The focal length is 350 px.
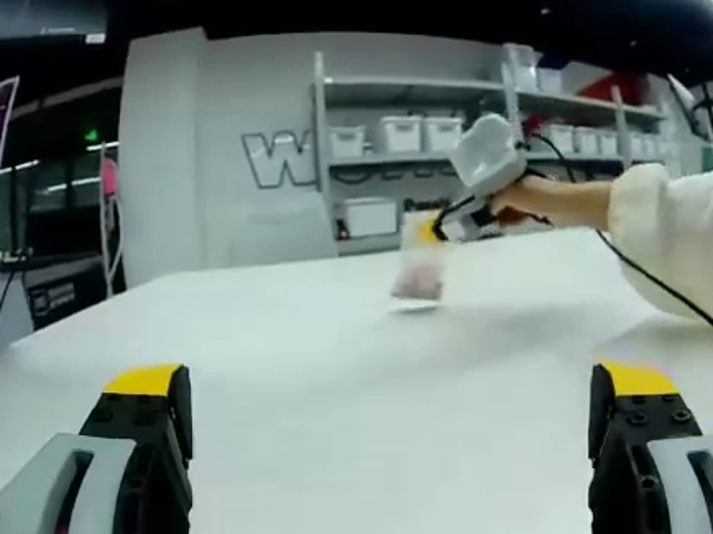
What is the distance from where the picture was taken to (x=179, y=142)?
2.282m

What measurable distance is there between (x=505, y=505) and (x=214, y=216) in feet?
8.985

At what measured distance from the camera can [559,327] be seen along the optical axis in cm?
33.2

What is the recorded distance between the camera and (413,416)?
22.8 centimetres

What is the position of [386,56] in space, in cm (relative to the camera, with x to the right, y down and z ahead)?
(24.6, -188.3, 274.7)

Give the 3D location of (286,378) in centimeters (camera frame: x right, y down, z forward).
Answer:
(-6.5, 10.4, 30.8)

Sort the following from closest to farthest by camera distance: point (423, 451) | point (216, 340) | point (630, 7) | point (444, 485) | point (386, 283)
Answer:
point (444, 485) < point (423, 451) < point (216, 340) < point (386, 283) < point (630, 7)

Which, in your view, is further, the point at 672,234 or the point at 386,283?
the point at 386,283

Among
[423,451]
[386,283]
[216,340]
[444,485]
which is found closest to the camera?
[444,485]

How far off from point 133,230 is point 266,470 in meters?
2.653

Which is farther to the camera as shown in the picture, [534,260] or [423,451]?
[534,260]

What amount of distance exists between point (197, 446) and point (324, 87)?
2.325 meters

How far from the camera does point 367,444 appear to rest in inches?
7.97

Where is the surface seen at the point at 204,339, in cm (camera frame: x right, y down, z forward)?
(-19.7, 9.8, 42.0)

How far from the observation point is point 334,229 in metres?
2.625

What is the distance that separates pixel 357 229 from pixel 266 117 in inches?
46.58

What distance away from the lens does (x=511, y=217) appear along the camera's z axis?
1.208 ft

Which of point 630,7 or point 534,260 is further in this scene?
point 630,7

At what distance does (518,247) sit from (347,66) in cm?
249.5

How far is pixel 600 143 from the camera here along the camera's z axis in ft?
8.470

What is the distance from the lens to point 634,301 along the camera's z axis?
13.38 inches

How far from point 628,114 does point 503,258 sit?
3.487 m

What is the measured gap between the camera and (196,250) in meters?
2.393
